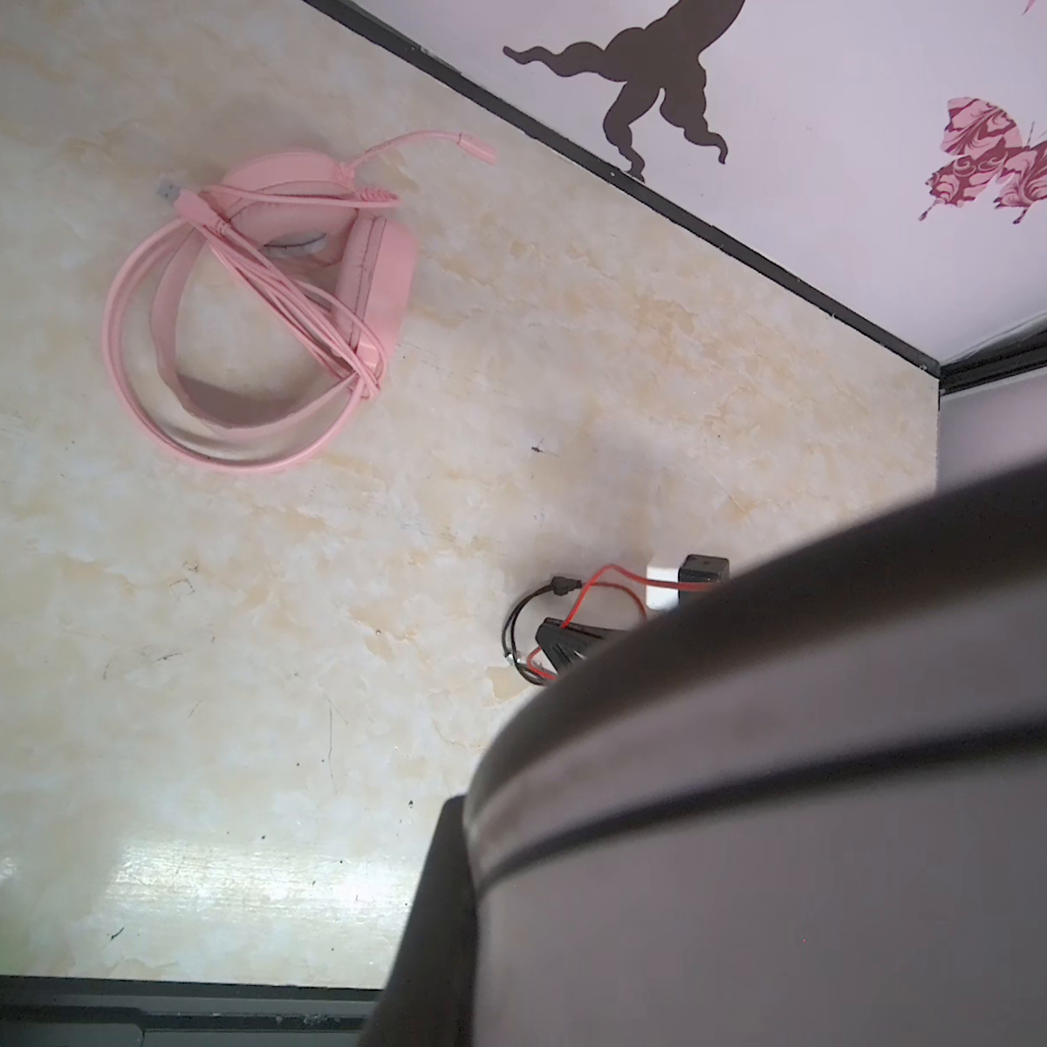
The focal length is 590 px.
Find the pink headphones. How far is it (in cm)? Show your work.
Position in the image: (284, 220)
Edges: (184, 459), (335, 159)
Apparent size = sqrt((335 - 184)**2 + (459 - 159)**2) = 336 px
True size ~ 22.2 cm
Depth = focal length * true size / apparent size = 590 * 22.2 / 336 = 39.0 cm
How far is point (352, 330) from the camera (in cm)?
40.8
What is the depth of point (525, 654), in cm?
50.7
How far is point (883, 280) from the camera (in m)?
0.730
